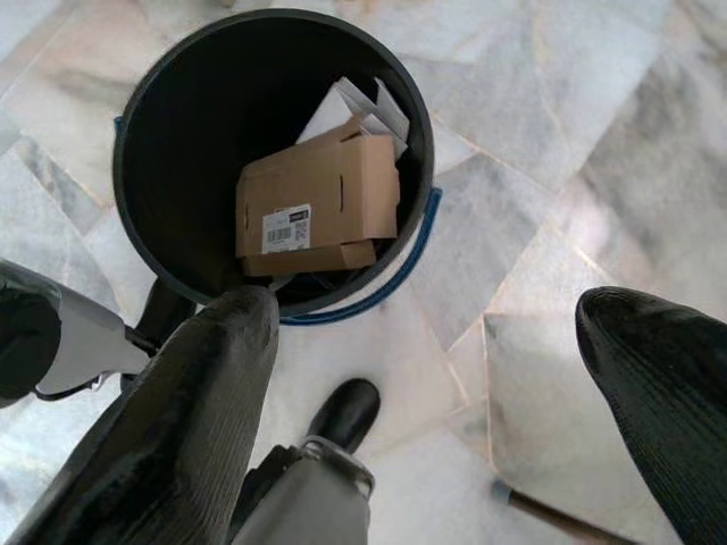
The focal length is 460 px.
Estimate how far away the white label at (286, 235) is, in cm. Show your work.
Real span ≈ 4.8 cm
Opposite edges: (286, 209), (286, 250)
Span in the image = 250 - 209 = 41 px
Distance from the camera = focal length · real span / span in the image = 460 · 4.8 / 41 = 53.9 cm
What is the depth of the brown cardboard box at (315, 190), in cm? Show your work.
Real span ≈ 14.4 cm
Opposite edges: (311, 140), (322, 270)
Span in the image = √((322 - 311)² + (270 - 140)²) = 130 px
Distance from the camera = focal length · real span / span in the image = 460 · 14.4 / 130 = 51.0 cm
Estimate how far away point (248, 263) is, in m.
0.593
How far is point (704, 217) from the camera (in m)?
0.667
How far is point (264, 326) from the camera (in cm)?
9.1
